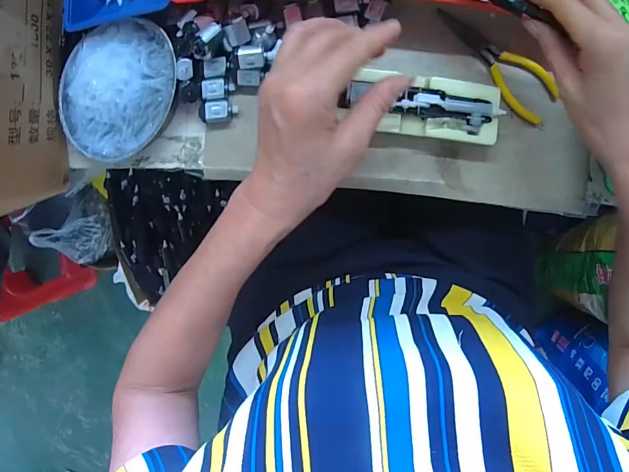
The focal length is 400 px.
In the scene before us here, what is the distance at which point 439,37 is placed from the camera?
0.29 meters

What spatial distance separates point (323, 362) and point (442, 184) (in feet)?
0.60

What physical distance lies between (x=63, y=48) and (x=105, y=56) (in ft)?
0.27

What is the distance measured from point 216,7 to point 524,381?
354mm

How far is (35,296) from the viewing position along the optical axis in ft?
2.85

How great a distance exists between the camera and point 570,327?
0.93 meters

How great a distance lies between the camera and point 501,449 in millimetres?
166

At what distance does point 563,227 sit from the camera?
104.8 cm

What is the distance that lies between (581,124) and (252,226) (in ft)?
0.71

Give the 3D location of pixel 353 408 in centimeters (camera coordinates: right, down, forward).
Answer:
(1.9, 8.8, 18.7)

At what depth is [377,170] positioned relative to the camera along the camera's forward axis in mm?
326

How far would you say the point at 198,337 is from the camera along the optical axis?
279 millimetres

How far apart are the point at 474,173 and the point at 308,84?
0.595ft

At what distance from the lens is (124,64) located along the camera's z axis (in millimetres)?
308

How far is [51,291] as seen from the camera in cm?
97.1

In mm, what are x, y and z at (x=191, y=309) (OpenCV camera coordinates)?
(-87, 50, 265)

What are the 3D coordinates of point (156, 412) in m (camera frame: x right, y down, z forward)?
(-0.123, 0.133, 0.265)
